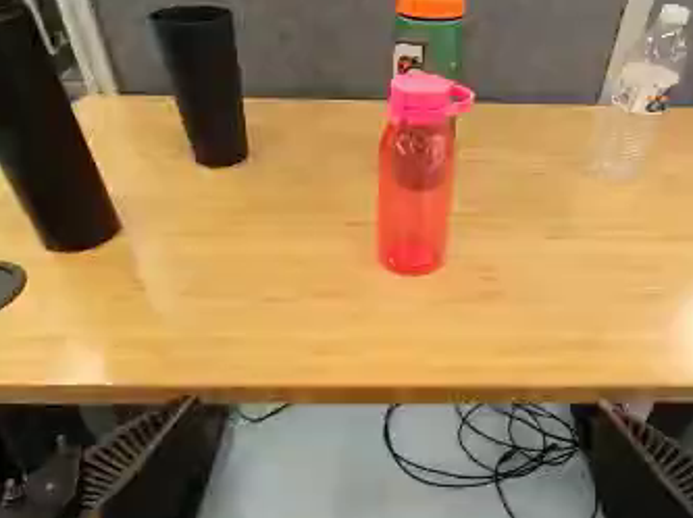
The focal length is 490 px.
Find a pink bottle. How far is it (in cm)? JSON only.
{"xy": [423, 100], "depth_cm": 37.5}
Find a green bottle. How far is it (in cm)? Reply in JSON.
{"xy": [427, 30], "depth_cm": 48.6}
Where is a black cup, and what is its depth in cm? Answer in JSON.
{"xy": [196, 34], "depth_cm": 52.1}
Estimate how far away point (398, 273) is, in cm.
47.7
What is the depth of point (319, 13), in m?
0.768
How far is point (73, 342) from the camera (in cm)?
39.9
